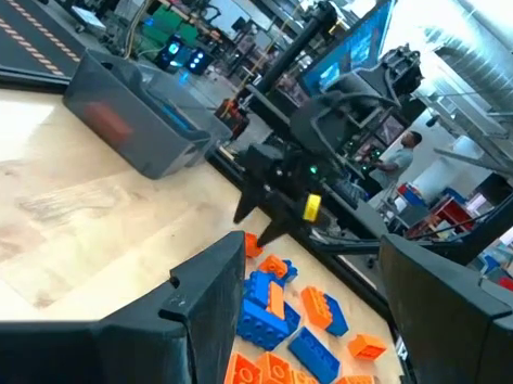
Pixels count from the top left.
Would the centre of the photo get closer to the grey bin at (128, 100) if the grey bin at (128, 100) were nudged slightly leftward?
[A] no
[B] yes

[A] no

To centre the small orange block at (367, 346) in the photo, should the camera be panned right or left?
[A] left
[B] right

[B] right

